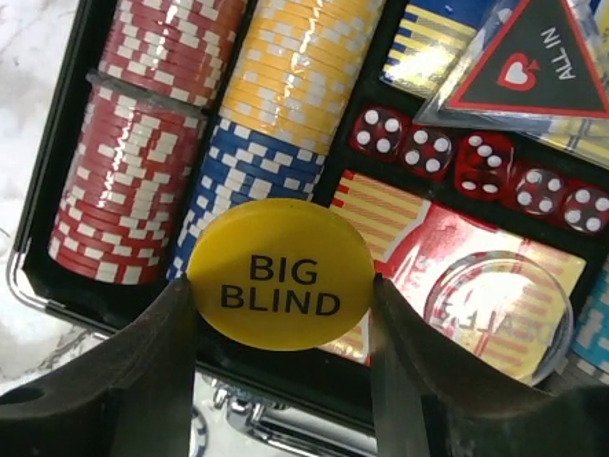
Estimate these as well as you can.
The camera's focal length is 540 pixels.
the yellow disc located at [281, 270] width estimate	4.9 cm
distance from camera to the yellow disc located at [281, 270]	14.1 cm
